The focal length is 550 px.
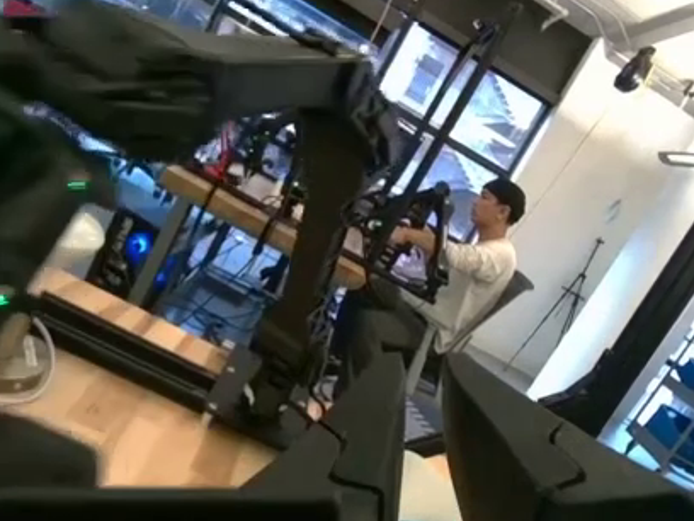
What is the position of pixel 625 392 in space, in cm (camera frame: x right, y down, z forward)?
(33.3, 15.8, 63.6)

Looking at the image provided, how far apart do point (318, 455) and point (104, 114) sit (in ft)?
0.679

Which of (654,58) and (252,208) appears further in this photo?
(654,58)

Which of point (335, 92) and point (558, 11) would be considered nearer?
point (335, 92)

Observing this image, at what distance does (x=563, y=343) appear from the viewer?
4106mm

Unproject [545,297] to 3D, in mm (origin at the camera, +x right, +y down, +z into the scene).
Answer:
(1581, 292, 4304)

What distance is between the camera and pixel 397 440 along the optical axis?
7.2 cm

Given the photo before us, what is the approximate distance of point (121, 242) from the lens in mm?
2512

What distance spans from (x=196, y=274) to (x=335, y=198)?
99.28 inches

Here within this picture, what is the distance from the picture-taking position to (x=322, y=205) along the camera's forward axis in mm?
527

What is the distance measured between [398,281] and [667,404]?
2887 mm

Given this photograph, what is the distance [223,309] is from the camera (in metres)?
2.729

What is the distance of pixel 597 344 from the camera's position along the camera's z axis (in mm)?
3924

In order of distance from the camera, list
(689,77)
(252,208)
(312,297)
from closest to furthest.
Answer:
(312,297) < (252,208) < (689,77)

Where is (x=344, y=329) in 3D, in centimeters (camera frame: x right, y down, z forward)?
(-0.8, 30.7, 244.6)

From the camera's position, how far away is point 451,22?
13.645ft

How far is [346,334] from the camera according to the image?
7.978 feet

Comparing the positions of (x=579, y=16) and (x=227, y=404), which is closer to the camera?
(x=227, y=404)

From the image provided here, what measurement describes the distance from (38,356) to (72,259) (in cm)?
13.9

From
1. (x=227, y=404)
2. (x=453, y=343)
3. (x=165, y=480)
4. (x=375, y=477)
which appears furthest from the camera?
(x=453, y=343)

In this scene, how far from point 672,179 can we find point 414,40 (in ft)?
7.073

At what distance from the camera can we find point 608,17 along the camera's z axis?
12.390 ft

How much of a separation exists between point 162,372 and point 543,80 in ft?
13.981
